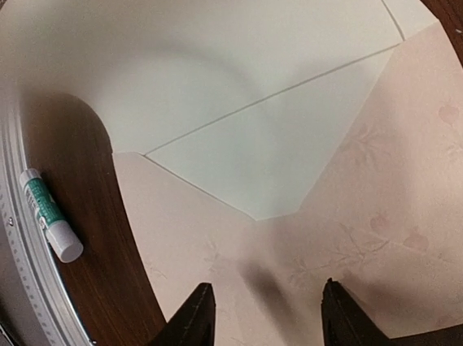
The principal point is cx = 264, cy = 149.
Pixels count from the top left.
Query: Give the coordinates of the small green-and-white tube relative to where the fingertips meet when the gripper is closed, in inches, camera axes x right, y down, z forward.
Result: (-5.3, 0.1, 1.9)
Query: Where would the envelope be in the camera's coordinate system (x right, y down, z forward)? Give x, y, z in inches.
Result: (0.3, -0.7, 3.9)
